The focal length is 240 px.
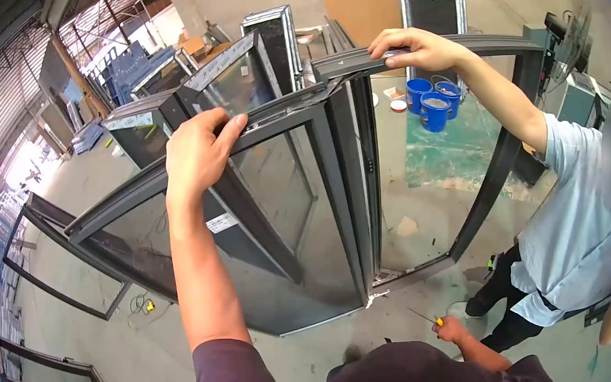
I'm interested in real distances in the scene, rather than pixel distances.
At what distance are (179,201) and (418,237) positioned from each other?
154.5 centimetres

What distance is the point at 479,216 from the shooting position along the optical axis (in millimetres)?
874

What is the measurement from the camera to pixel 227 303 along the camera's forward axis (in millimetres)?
308

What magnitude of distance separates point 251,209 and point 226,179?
18.8 centimetres

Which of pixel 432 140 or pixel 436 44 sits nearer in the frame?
pixel 436 44

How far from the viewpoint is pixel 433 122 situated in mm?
1889

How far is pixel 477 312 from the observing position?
0.903 meters

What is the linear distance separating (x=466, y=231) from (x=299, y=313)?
106.7 cm

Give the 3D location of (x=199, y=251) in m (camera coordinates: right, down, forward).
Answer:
(-0.141, 0.080, 0.289)

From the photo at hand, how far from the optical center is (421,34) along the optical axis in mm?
271

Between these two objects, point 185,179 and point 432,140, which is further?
point 432,140

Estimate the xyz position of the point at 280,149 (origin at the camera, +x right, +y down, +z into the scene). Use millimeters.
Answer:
(-138, -231, 1311)

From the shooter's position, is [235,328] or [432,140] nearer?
[235,328]

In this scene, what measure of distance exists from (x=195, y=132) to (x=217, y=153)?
4.1cm

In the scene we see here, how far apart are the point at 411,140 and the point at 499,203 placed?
3.280ft

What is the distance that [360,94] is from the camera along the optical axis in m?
0.497

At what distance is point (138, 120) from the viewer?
59.1 centimetres

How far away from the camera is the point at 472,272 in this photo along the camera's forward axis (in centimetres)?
122.3

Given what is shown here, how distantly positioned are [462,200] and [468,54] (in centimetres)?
164.1

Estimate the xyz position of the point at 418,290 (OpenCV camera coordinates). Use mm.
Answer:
(709, 616, 1281)

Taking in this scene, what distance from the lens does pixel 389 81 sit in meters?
2.502
